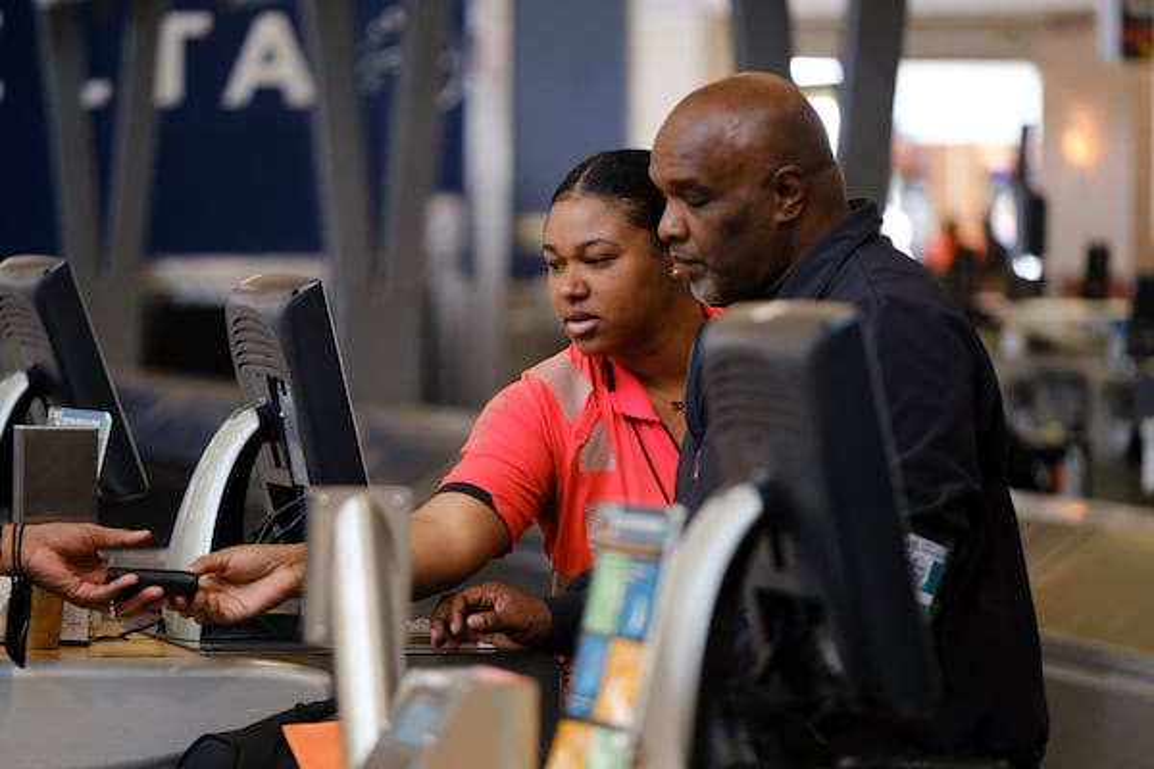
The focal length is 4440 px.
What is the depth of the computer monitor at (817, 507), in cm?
367.2
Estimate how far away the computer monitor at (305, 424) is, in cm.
584.4
